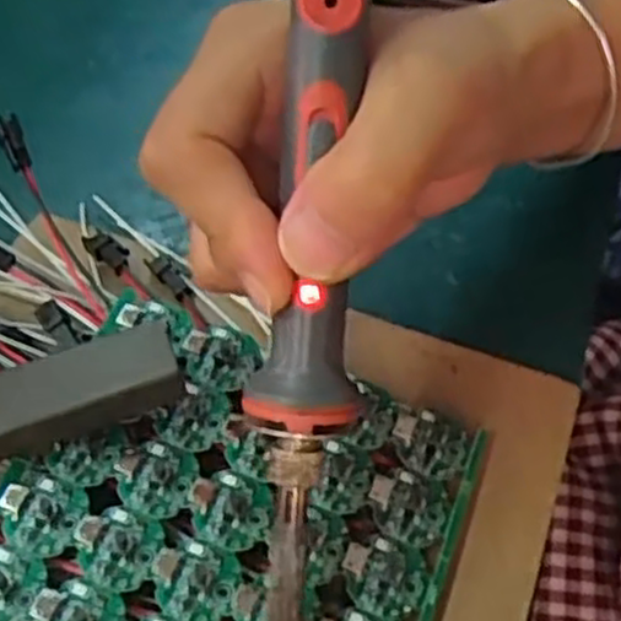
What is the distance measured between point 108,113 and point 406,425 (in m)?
0.198

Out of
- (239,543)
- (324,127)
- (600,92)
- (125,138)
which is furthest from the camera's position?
(125,138)

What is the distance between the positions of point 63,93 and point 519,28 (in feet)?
0.717

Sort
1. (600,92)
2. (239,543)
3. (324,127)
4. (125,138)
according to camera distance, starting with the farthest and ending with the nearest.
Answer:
1. (125,138)
2. (600,92)
3. (239,543)
4. (324,127)

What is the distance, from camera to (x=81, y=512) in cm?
25.6

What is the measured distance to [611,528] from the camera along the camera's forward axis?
16.94 inches

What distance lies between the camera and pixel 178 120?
0.699 ft

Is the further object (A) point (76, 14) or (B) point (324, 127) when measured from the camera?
(A) point (76, 14)

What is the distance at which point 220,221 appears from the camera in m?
0.212

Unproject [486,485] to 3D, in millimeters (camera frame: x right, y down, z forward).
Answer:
(52, 51, 283)

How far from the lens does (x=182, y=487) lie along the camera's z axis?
26.4 cm

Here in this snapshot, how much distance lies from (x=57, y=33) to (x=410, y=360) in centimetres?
22.8

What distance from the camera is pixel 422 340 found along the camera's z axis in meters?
0.312

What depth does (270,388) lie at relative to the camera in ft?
0.717

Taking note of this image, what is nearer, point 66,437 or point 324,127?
point 324,127

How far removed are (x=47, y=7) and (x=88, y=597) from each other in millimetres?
280

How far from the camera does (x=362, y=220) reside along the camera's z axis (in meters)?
0.202

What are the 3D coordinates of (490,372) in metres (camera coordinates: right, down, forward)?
(0.057, 0.020, 0.306)

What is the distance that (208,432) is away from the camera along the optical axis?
27.4cm

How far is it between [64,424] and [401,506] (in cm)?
9.6

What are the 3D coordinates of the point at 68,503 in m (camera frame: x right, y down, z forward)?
(-0.065, 0.052, 0.257)

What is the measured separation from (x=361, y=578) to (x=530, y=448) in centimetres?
6.9

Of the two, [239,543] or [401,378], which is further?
[401,378]
